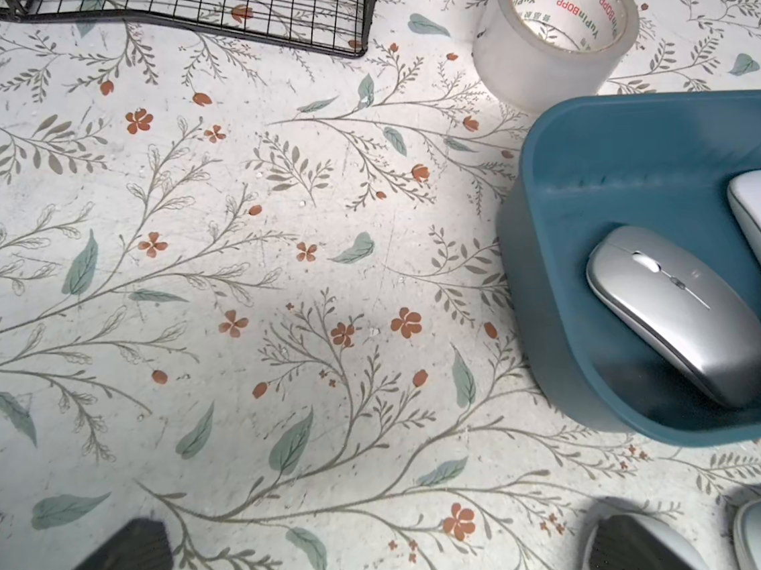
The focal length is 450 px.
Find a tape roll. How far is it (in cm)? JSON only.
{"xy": [560, 19], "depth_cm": 33.4}
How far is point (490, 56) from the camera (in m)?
0.30
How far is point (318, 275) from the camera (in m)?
0.25
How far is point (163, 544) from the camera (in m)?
0.10
